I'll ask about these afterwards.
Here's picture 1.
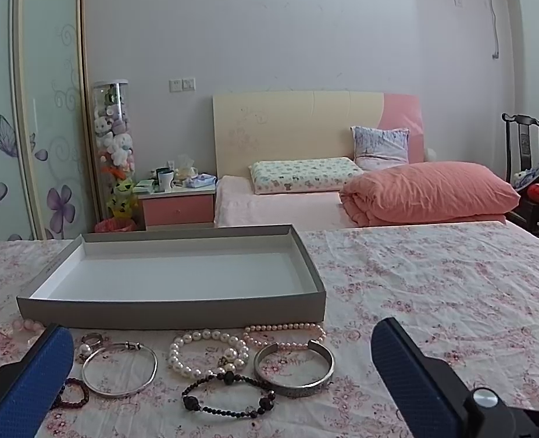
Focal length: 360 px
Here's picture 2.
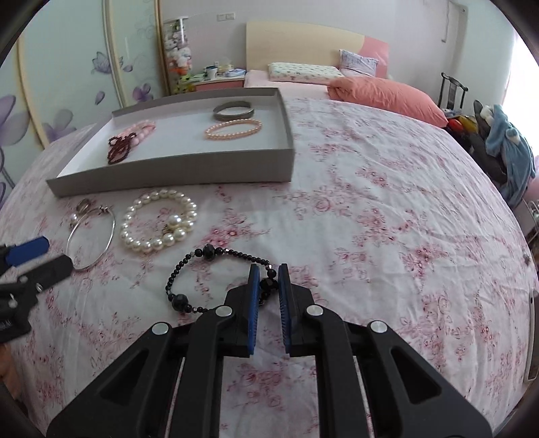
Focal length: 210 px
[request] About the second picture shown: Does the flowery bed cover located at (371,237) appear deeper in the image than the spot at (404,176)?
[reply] nope
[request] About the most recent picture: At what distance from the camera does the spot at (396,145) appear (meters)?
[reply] 0.25 m
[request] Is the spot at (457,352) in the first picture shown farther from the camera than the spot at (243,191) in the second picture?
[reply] yep
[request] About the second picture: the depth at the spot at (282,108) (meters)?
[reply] 0.24 m
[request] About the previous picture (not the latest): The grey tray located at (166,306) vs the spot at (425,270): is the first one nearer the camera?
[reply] yep
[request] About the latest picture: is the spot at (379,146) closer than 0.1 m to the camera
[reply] nope
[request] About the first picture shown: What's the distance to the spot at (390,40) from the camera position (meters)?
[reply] 2.28 m
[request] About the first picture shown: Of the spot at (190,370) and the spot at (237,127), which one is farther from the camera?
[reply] the spot at (237,127)
